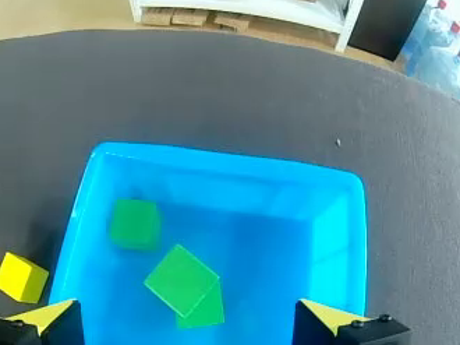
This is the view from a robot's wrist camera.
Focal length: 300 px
the green cubes measured width	0.030 metres.
the green cubes distance from lens	0.148 metres.
